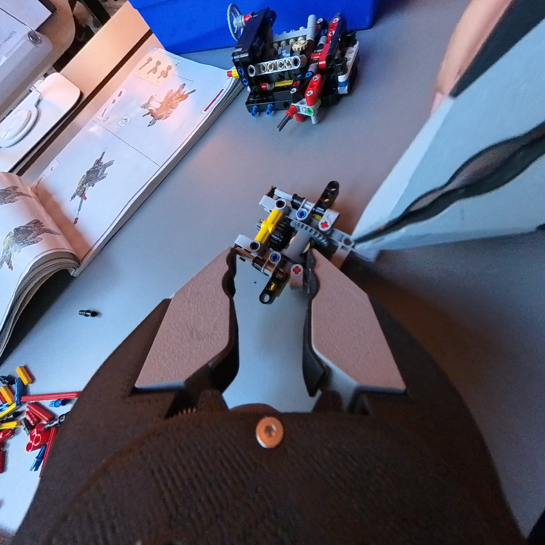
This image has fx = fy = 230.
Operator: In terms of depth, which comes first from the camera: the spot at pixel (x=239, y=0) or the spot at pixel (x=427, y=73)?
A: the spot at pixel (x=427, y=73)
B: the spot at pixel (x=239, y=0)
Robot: A: the spot at pixel (x=427, y=73)
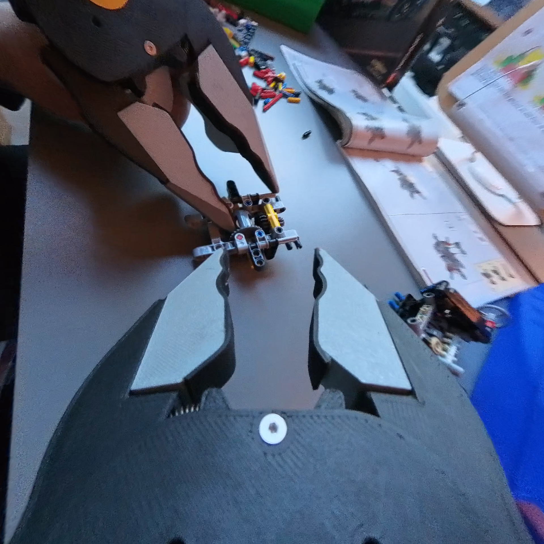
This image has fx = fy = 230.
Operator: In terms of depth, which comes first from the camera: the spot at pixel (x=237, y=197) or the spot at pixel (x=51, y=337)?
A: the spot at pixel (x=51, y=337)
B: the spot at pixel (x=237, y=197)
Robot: A: the spot at pixel (x=51, y=337)
